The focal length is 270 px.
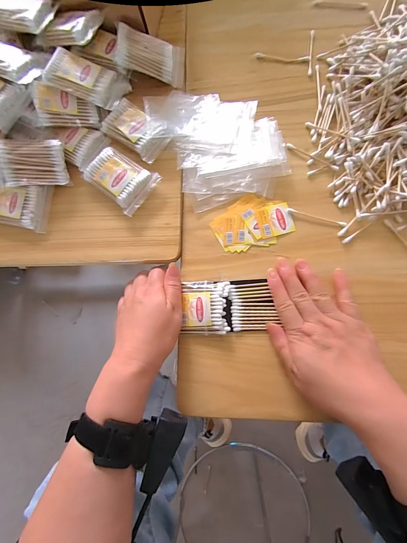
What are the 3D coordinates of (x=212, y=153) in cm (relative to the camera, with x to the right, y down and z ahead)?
(1.2, -15.3, 35.0)

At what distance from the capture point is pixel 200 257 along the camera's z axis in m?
0.341

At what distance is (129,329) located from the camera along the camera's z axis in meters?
0.292

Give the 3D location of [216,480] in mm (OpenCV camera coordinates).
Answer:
(36, 590, 764)

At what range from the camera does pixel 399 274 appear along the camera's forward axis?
0.316m

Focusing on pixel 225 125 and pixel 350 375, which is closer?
pixel 350 375

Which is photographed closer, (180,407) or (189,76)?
(180,407)

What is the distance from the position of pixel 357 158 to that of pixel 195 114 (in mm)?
210

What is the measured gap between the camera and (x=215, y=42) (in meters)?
0.394

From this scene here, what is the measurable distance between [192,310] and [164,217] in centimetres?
12.4

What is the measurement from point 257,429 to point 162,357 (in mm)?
659

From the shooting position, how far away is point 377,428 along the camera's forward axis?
22.8cm

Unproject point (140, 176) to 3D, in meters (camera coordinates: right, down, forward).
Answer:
(-0.080, -0.121, 0.345)

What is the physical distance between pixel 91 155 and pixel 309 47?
1.102 feet

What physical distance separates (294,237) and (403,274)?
13.1 centimetres

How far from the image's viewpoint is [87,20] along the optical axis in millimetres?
339

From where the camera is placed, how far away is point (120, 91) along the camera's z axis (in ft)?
1.221

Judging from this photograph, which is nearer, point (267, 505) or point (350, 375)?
point (350, 375)

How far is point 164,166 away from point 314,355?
28.5cm

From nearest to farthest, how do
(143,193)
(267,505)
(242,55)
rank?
1. (143,193)
2. (242,55)
3. (267,505)

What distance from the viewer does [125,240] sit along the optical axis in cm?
34.8

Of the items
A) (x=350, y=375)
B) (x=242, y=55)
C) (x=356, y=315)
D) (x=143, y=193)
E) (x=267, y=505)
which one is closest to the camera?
(x=350, y=375)

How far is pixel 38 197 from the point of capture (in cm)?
35.7
